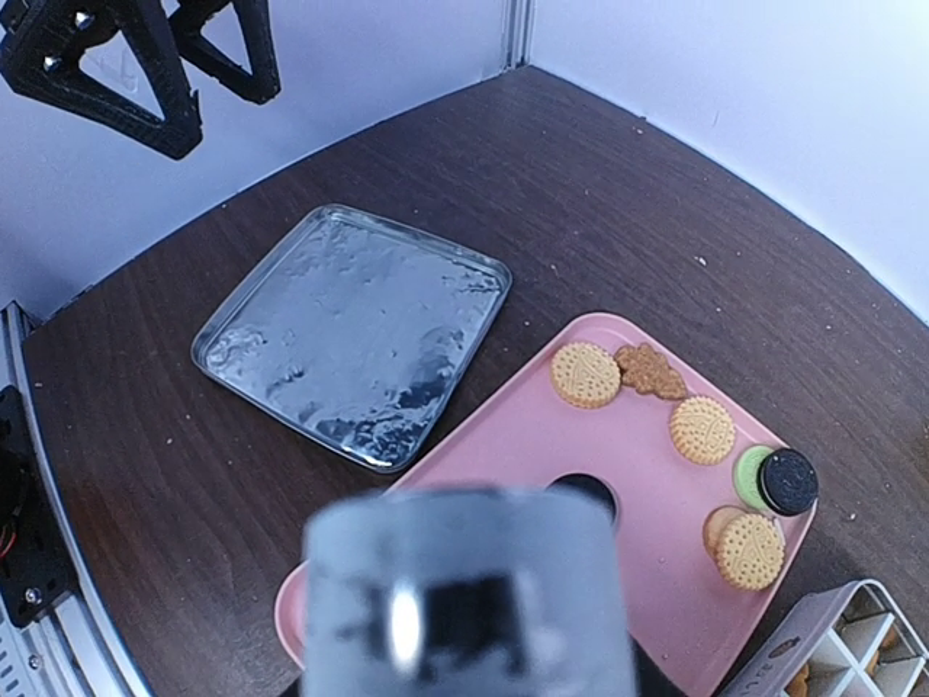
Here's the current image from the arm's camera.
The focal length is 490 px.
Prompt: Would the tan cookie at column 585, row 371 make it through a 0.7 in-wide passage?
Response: No

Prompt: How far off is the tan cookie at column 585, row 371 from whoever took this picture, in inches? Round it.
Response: It's about 13 in away.

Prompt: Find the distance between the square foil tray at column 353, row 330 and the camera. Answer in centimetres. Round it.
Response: It's 34 cm away.

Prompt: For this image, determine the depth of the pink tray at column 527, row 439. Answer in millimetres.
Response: That's 302 mm.

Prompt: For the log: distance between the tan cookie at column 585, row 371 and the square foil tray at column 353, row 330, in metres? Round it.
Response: Looks like 0.16 m.

